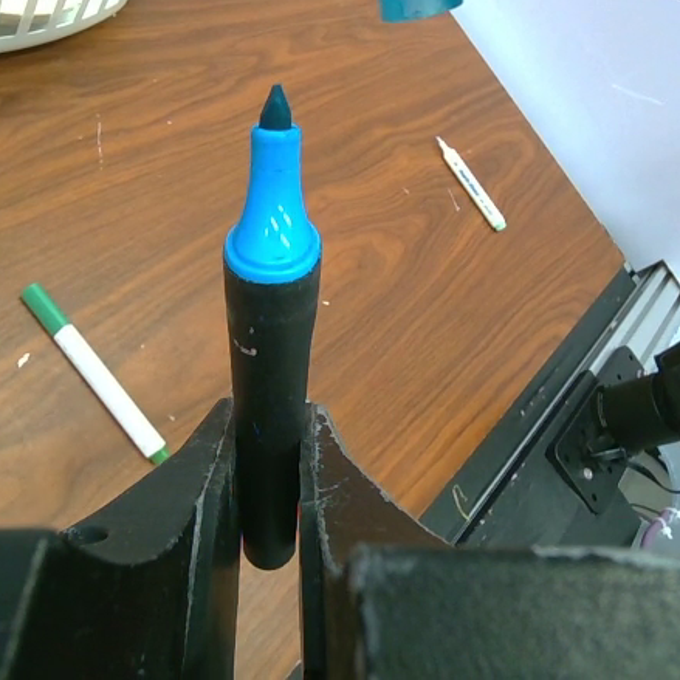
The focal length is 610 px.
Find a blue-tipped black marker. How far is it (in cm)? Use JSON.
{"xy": [273, 250], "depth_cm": 9.4}
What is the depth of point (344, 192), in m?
0.509
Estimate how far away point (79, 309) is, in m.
0.351
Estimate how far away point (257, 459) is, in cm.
11.8
